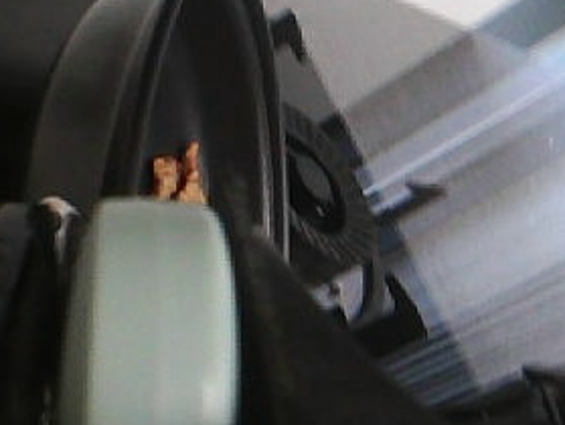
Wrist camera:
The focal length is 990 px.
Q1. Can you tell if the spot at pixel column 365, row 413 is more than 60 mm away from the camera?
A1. yep

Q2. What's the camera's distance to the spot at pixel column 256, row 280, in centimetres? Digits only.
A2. 10.5

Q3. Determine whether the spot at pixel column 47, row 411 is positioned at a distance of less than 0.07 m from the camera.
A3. nope

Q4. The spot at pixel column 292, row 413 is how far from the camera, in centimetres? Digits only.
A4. 8.2

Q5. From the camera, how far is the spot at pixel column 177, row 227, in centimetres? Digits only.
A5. 10.5

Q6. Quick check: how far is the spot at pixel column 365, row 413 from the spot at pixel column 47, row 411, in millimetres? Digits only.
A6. 32

